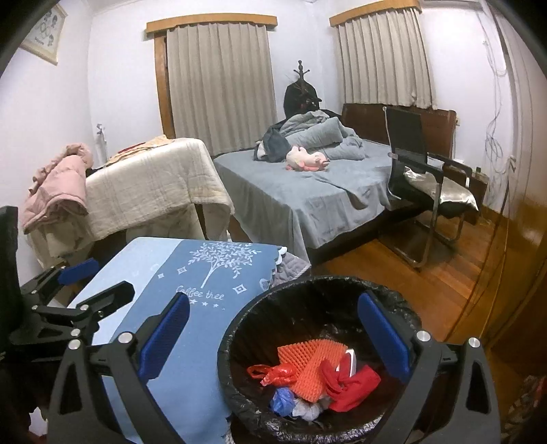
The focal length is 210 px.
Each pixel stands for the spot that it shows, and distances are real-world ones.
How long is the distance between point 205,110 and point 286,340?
2791 millimetres

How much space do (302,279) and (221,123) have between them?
2694 millimetres

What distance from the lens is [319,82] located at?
9.000ft

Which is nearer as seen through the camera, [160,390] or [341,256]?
[160,390]

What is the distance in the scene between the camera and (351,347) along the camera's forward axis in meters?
0.39

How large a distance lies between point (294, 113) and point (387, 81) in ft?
4.88

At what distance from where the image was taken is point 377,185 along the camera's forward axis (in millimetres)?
1177

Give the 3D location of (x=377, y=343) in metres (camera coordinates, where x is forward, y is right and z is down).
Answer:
(0.087, 0.053, 0.056)

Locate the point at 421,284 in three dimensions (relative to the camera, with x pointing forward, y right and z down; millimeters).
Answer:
(964, 847, 298)

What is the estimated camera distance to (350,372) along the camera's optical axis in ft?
0.99

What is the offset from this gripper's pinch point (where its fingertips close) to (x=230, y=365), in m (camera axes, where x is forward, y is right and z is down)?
(0.146, -0.068, 0.169)

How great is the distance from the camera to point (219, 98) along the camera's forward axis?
7.596 feet

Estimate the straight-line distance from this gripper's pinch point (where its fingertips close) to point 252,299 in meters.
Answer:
0.29

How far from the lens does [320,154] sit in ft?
4.22

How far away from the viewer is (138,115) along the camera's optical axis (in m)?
1.93

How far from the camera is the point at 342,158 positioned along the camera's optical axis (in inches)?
63.21

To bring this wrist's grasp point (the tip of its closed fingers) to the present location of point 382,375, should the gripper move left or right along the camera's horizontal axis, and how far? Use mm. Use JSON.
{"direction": "right", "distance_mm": 196}

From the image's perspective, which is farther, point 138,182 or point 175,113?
point 175,113

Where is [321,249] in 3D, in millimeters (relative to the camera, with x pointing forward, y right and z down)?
(1154, 267, 95)

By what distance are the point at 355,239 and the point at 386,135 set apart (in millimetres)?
1884

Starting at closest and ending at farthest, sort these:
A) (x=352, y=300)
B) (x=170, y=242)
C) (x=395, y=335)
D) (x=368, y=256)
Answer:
(x=395, y=335)
(x=352, y=300)
(x=170, y=242)
(x=368, y=256)

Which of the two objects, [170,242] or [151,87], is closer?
[170,242]

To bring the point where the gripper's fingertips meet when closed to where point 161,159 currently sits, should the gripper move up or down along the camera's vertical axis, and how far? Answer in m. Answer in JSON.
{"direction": "up", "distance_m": 0.332}

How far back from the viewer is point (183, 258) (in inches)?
22.43

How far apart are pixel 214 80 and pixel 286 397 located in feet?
10.08

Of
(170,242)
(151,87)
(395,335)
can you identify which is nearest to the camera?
(395,335)

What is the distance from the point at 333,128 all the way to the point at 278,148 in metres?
0.51
